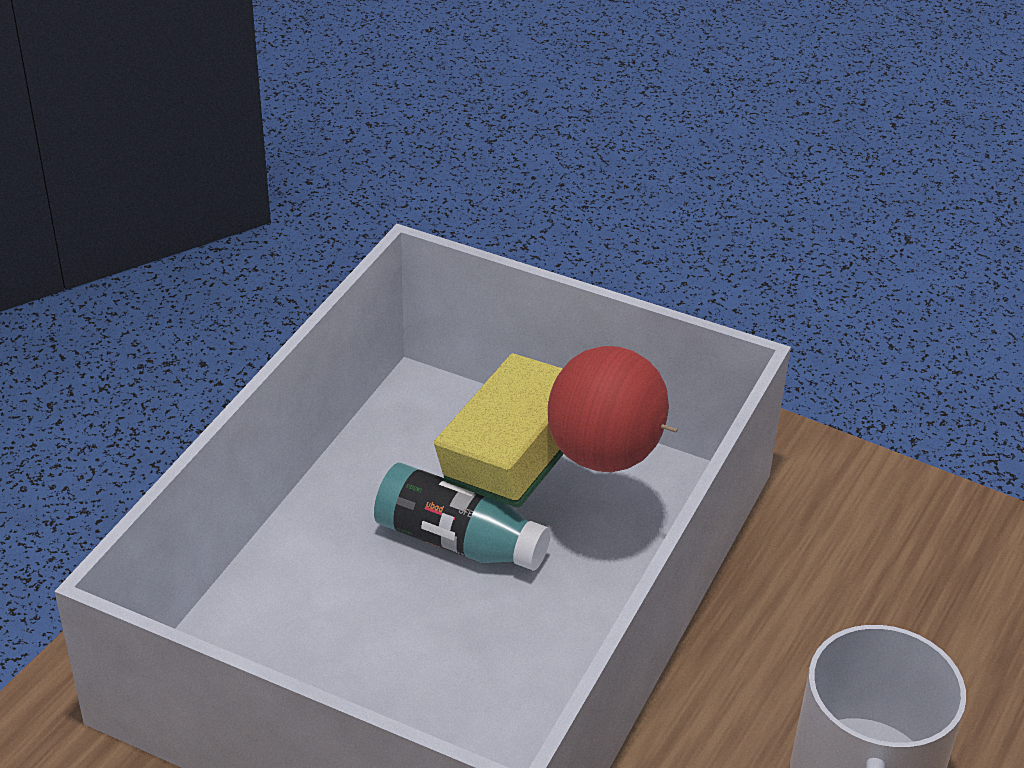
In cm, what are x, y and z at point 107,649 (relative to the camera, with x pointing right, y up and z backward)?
(-23.2, -15.2, -100.6)

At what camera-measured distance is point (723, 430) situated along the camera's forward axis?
1.233m

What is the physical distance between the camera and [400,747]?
929mm

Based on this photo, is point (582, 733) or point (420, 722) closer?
point (582, 733)

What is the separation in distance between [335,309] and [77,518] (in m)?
1.179

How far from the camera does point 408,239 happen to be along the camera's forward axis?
1.260 m

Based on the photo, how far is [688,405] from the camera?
123.4cm

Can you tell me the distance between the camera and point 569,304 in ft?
4.027

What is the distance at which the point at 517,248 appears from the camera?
272.9cm

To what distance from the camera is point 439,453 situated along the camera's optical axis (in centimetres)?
115.3

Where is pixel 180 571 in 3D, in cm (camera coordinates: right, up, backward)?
(-21.0, -11.9, -111.0)

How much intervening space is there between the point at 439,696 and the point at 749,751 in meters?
0.193

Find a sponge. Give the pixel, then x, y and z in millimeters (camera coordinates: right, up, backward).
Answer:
(503, 434), at (-6, -33, -1141)

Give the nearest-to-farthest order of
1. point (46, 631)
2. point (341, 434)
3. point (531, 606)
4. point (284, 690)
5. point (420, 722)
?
point (284, 690)
point (420, 722)
point (531, 606)
point (341, 434)
point (46, 631)

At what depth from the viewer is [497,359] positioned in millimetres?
1292

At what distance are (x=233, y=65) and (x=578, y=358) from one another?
1.572 meters

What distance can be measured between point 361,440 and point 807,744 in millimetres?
412

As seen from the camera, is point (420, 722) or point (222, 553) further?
point (222, 553)
